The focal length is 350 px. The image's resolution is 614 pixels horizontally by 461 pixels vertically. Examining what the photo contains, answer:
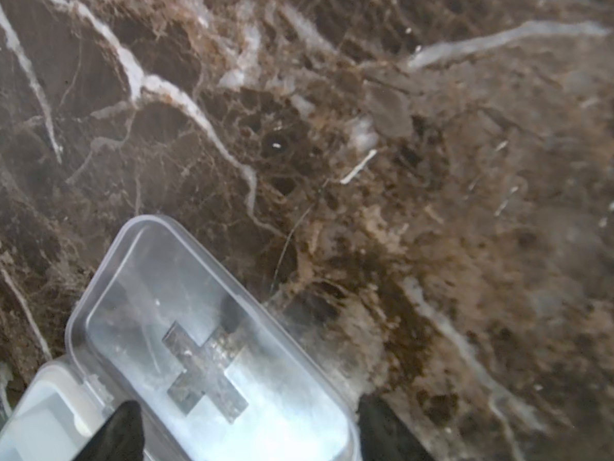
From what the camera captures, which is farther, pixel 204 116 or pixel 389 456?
pixel 204 116

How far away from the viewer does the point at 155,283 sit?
0.12 m

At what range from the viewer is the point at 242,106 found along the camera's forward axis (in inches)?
4.23

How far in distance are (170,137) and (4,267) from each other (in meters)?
0.10

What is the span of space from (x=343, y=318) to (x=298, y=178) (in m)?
0.04

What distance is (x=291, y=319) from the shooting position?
0.11 metres

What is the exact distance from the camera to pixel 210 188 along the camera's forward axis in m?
0.11

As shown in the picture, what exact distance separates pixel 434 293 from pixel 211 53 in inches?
3.76

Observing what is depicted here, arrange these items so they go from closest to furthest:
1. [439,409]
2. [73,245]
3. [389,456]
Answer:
[389,456], [439,409], [73,245]

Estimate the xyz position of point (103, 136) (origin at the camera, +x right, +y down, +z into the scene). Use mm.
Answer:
(-77, -33, 119)

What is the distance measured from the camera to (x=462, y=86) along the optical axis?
95 mm

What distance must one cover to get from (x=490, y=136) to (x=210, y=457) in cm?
13.1

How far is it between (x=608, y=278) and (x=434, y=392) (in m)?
0.05

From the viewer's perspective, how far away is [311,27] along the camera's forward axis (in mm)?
101

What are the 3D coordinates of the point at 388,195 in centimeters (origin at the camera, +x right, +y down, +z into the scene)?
(2.2, -0.9, 10.2)

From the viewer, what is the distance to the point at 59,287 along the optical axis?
5.19 inches

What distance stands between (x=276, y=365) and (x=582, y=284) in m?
0.08

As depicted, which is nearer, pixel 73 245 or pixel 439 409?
pixel 439 409

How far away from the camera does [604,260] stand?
9.4 centimetres

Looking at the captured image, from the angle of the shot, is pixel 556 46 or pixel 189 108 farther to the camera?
pixel 189 108

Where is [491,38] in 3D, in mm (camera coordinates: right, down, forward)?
(44, -44, 93)

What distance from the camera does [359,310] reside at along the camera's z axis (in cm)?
10.7

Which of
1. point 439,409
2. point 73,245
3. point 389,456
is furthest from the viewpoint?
point 73,245
